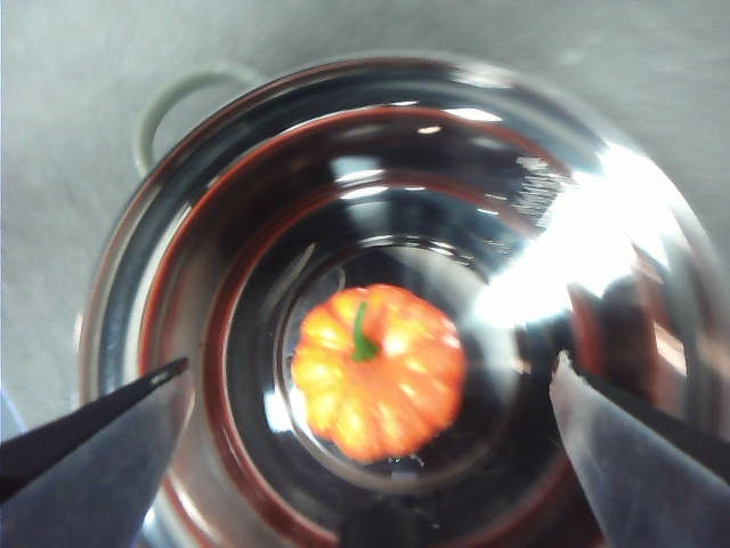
Operator: I'd like to know how much farther pixel (x=35, y=220) is than pixel (x=277, y=125) from where the camera is. Answer in meters.
Robot: 0.130
Operator: Give me the range from the camera to the steamer at (x=257, y=240). Answer in meters.
Robot: 0.252
Operator: What's the straight distance from the steamer at (x=257, y=240) over to pixel (x=274, y=25) (meters)?
Robot: 0.202
Operator: Camera-to-pixel (x=163, y=195) range (meters)?
Robot: 0.207
Operator: Straight-line distance, pixel (x=708, y=443) to pixel (x=26, y=185) (meters)?
Robot: 0.411
Operator: Depth of pixel (x=26, y=185) from the viewer (meters)?
Robot: 0.355
Operator: At what distance from the camera does pixel (x=349, y=315) appear (meters)?
Robot: 0.238
